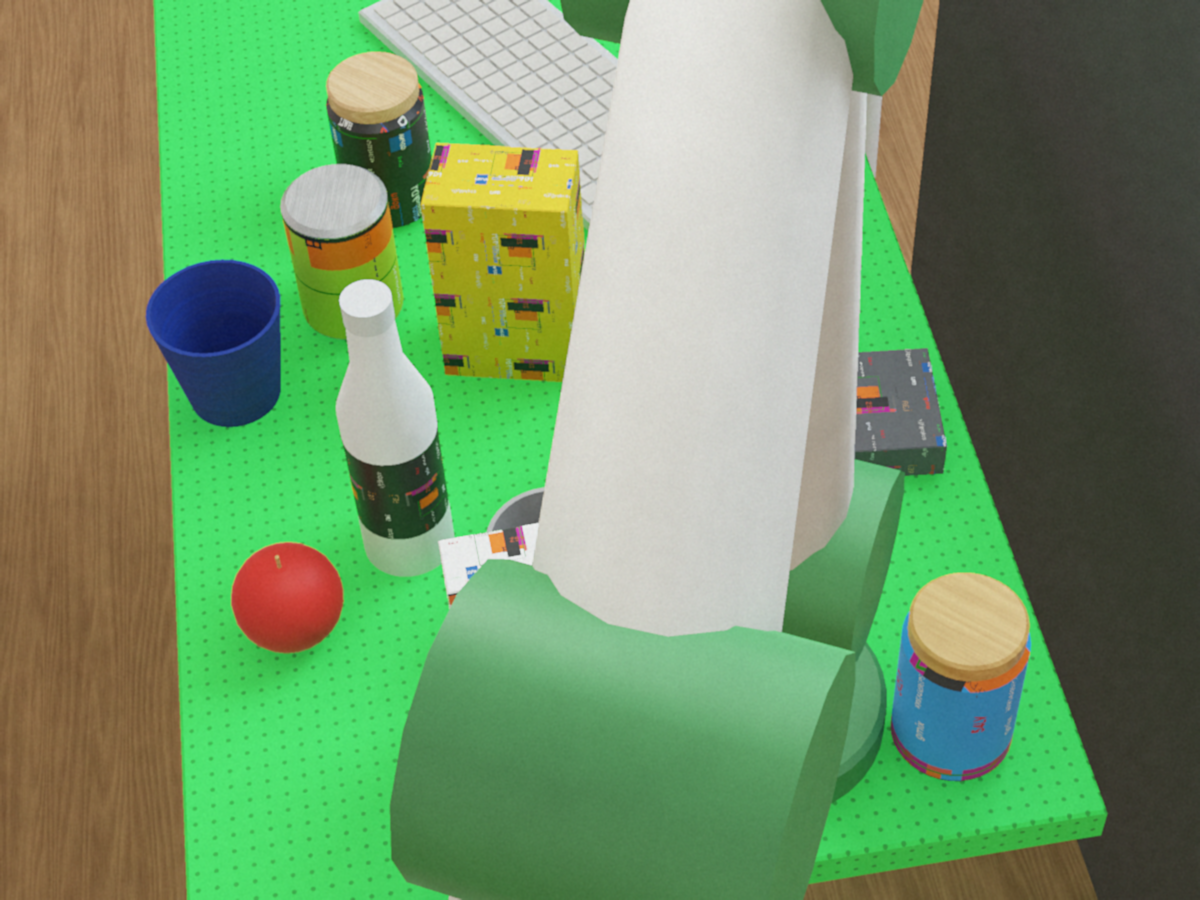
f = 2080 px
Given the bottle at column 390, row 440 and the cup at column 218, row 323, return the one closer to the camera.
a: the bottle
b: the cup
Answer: a
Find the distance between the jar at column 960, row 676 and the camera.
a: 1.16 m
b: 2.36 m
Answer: a
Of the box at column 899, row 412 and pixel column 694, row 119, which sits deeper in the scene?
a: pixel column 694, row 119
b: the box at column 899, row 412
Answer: b
